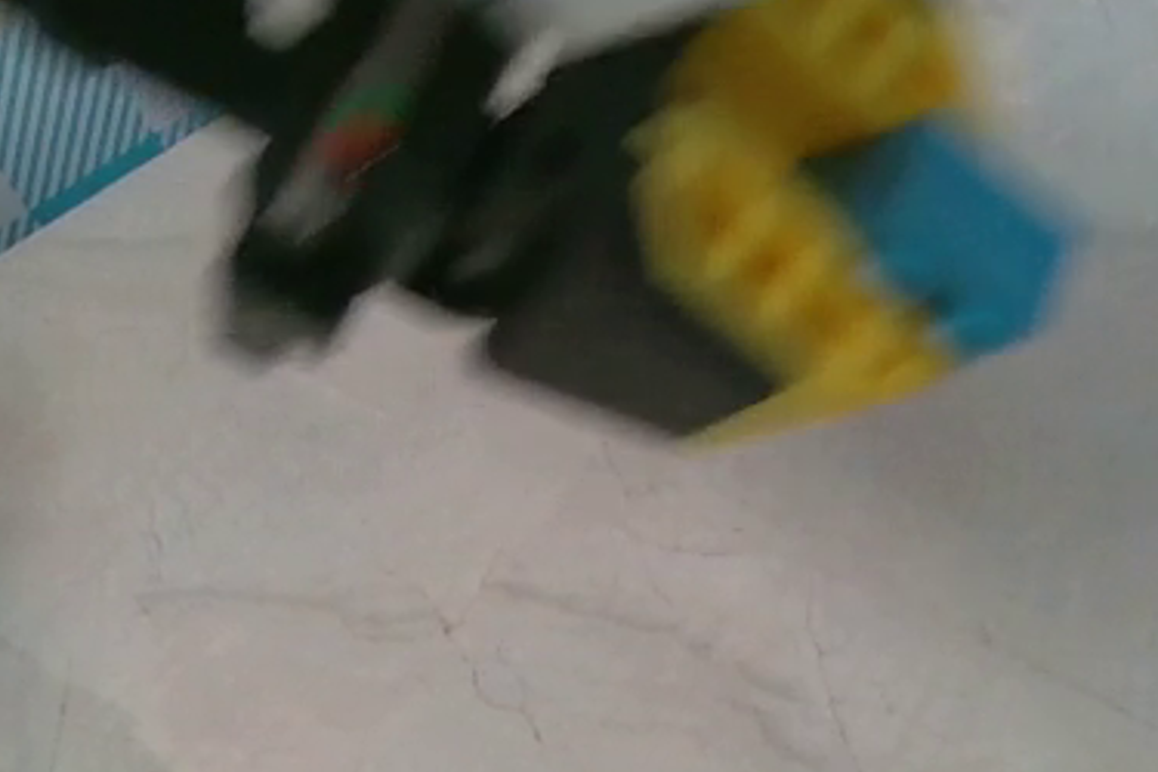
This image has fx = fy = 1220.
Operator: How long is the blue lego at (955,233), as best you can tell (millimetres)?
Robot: About 36 mm.
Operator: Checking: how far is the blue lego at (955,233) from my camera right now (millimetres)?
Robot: About 170 mm.
